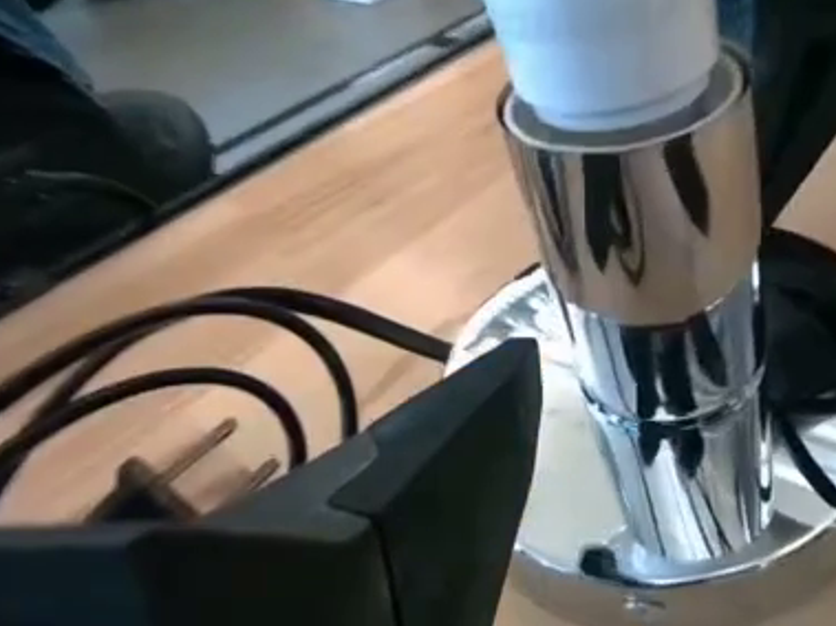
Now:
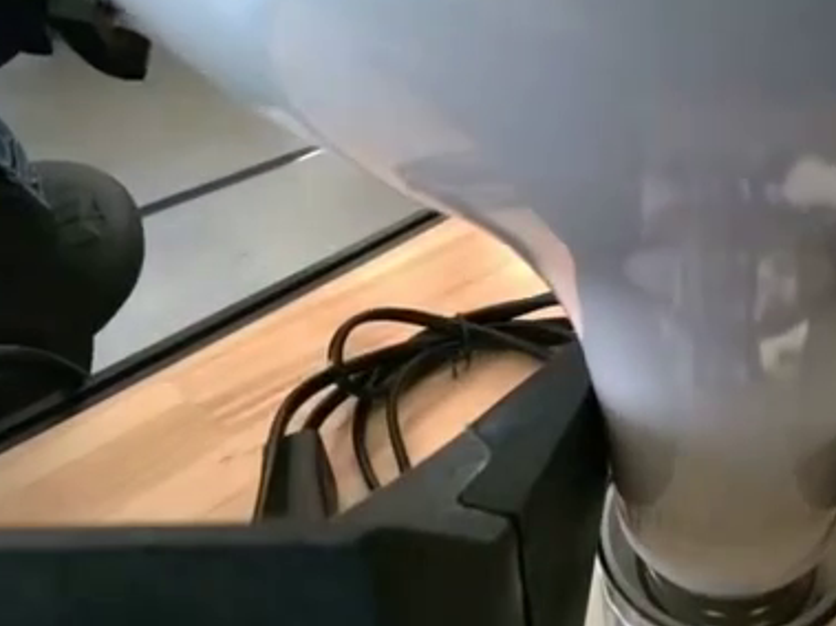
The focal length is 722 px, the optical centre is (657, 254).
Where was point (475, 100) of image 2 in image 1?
out of view
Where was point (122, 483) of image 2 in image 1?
[198, 279]
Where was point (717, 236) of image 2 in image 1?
out of view
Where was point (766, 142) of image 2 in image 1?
out of view
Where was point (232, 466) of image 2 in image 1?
[292, 258]
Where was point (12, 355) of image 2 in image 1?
[87, 183]
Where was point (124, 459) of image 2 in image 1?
[197, 262]
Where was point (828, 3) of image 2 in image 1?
out of view
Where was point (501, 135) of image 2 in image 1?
out of view
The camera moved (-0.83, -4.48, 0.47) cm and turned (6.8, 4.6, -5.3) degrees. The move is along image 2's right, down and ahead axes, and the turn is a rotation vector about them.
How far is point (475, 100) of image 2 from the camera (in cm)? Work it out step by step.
Same point in image 1: out of view, so can't triangulate
Estimated depth ~ 5.0 cm
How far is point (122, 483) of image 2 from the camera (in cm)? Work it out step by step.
Same point in image 1: (198, 279)
Lens distortion: too large to triangulate
Estimated depth ~ 19.8 cm
